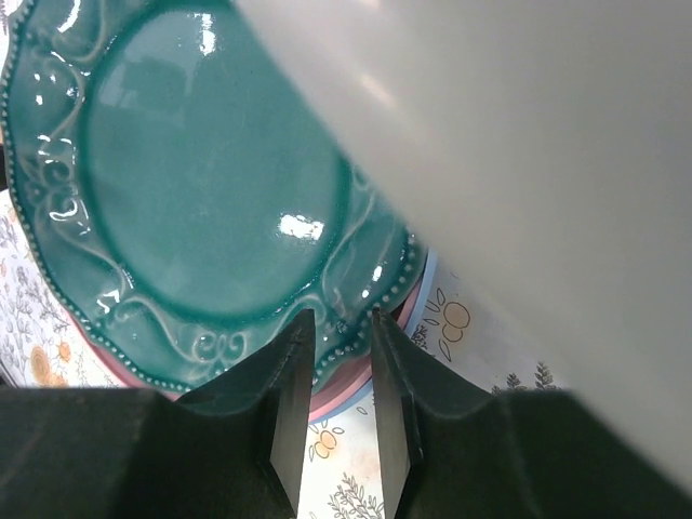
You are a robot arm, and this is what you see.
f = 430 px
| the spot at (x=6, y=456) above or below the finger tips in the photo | below |
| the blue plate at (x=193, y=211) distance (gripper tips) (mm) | 96 |
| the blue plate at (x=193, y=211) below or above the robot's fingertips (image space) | above |
